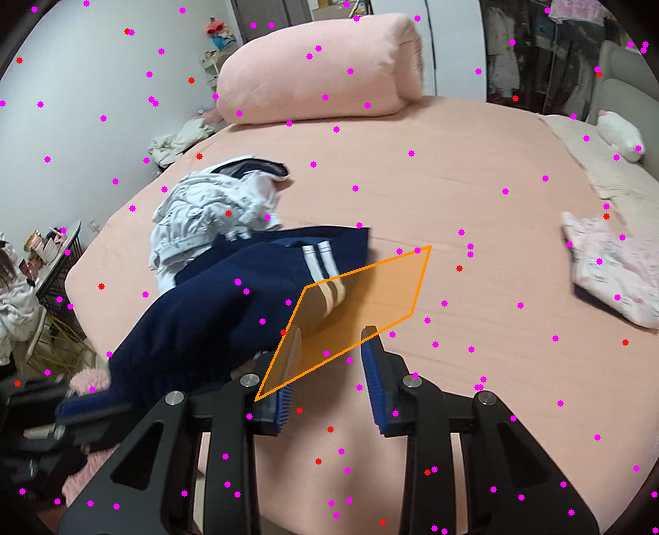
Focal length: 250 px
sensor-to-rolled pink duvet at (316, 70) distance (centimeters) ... 61
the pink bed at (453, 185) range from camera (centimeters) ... 40
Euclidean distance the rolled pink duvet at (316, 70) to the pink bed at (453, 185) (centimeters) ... 58
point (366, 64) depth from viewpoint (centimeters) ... 55
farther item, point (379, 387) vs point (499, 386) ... point (499, 386)
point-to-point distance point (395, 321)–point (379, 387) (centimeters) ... 19
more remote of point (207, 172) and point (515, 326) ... point (207, 172)
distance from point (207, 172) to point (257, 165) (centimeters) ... 10
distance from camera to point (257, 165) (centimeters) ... 45
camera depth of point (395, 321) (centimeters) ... 26
